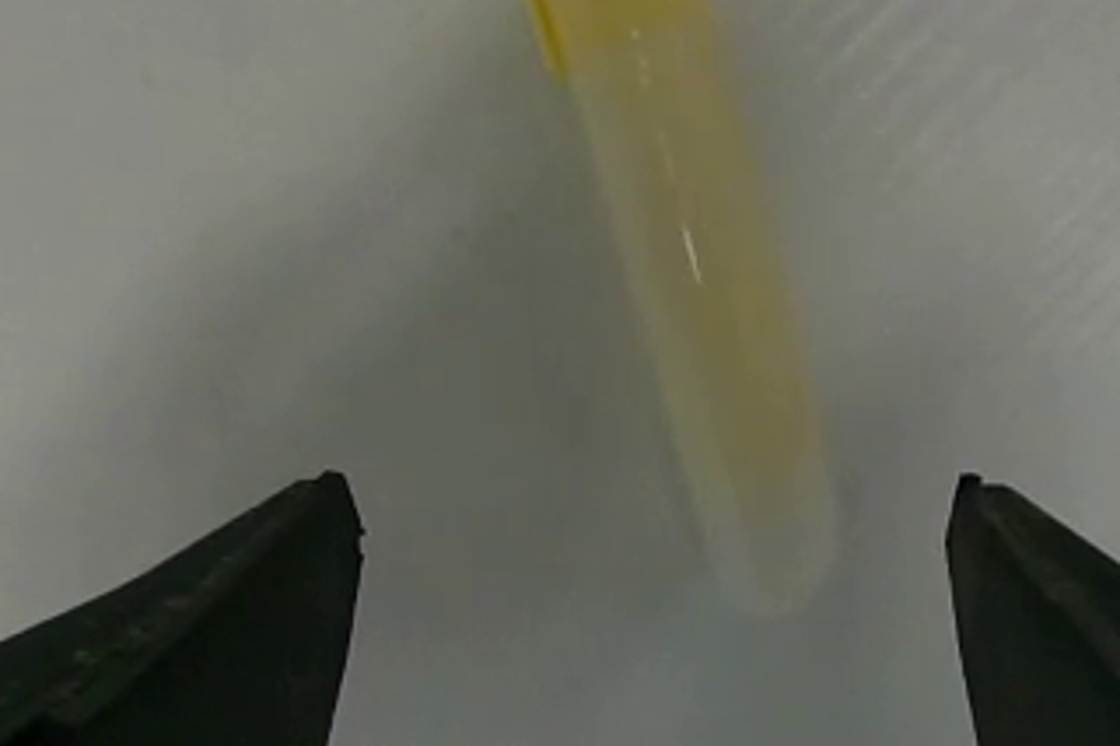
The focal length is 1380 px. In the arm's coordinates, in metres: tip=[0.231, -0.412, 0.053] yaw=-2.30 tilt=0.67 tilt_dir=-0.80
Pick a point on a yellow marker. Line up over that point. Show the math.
Yellow marker: at (645, 253)
Where the gripper would land: (641, 412)
Error right in the image ≈ 0.001 m
Error up in the image ≈ 0.023 m
Image right, in the arm's axes = (cos(yaw), sin(yaw)) = (cos(-2.30), sin(-2.30)) = (-0.666, -0.746)
Image up, in the arm's axes = (-sin(yaw), cos(yaw)) = (0.746, -0.666)
Move = error right × image right + error up × image up = 0.001 × (-0.666, -0.746) + 0.023 × (0.746, -0.666) = (0.016, -0.016) m
Target = tip + move = (0.231, -0.412) + (0.016, -0.016) = (0.247, -0.428) m
Length of the move = √(0.016² + (-0.016)²) = 0.023 m
Lined up already (within 0.02 m)? 0.023 ≥ 0.02, so no
